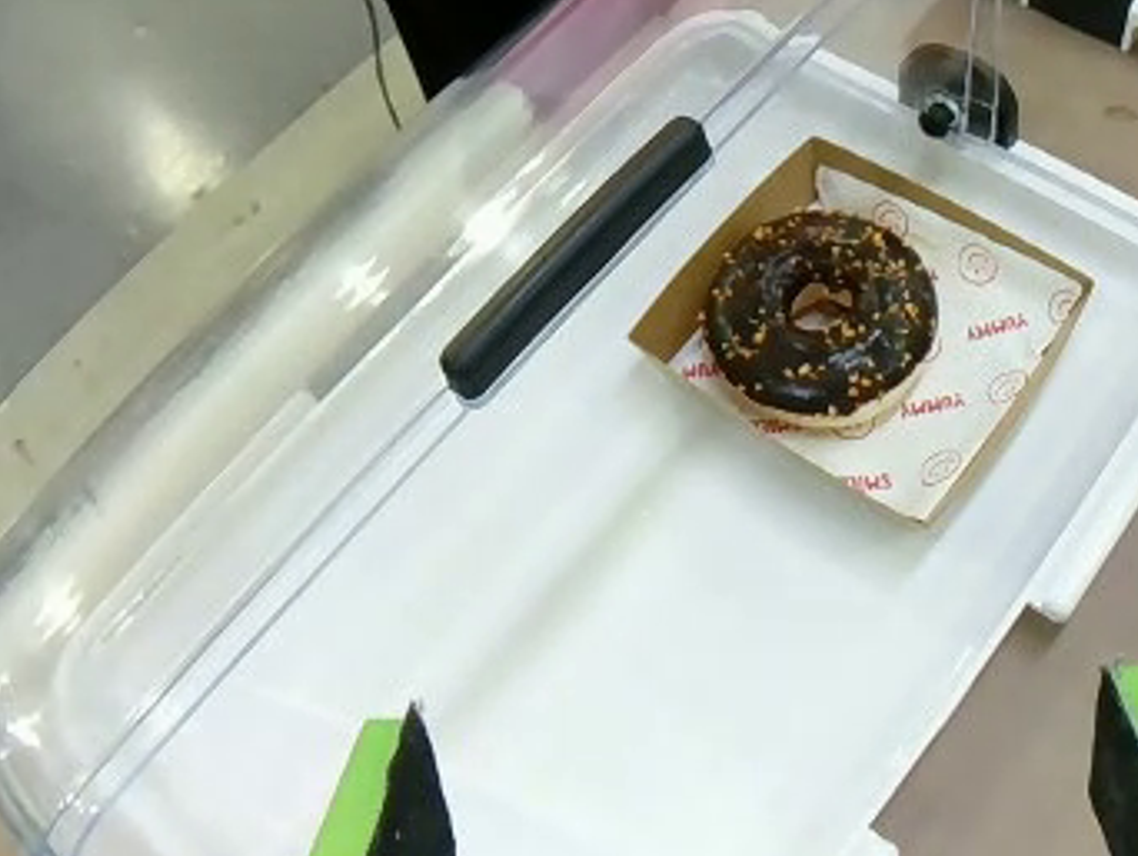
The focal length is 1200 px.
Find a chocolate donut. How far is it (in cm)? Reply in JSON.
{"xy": [826, 268], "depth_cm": 48.9}
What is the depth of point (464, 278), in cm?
30.9
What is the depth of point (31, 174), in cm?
193.4
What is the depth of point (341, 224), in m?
0.332
